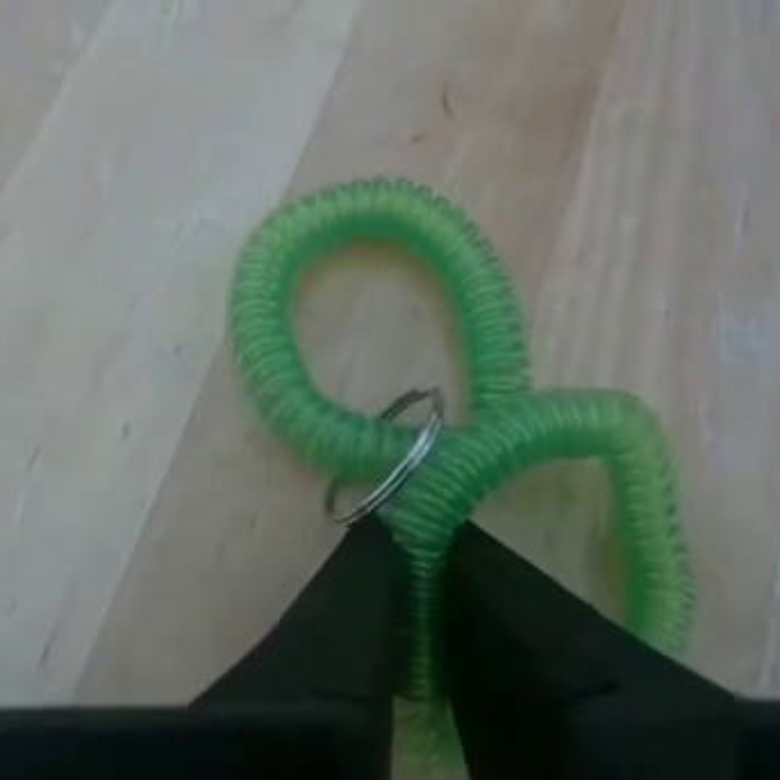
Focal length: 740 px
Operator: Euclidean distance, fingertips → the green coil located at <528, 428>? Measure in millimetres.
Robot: 27 mm.
